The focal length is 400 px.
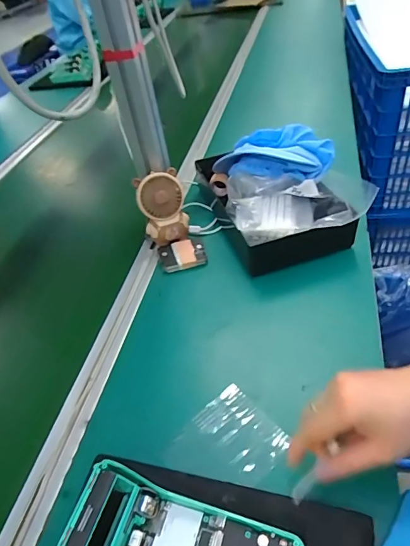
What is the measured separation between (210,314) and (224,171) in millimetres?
264

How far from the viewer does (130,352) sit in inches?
19.16

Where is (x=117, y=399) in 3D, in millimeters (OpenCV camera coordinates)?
(-98, 141, 444)

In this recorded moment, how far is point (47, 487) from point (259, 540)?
206mm

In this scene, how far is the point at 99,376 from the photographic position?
1.524 feet

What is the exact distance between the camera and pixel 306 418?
1.139 ft

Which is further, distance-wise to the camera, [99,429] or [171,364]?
[171,364]

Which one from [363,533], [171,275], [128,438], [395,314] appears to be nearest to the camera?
[363,533]

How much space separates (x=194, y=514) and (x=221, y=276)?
11.80 inches

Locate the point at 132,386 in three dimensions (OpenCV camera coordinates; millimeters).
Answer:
(-82, 130, 456)

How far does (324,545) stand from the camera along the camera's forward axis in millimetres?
314

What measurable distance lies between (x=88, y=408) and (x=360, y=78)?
106.1 centimetres

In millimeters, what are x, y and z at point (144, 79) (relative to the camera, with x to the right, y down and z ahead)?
(-77, -249, 512)

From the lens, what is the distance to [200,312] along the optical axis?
52.2cm

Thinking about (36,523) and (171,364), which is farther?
(171,364)

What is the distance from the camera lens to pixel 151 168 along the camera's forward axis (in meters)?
0.593

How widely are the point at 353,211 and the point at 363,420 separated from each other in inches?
11.79

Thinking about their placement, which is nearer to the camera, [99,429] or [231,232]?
[99,429]

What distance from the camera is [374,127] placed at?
0.975 m

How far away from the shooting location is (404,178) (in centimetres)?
104.9

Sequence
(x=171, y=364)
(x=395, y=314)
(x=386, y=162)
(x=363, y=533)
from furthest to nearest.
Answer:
(x=386, y=162) → (x=395, y=314) → (x=171, y=364) → (x=363, y=533)

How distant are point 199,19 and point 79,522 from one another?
1.947 meters

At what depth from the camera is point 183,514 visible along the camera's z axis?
0.333 metres
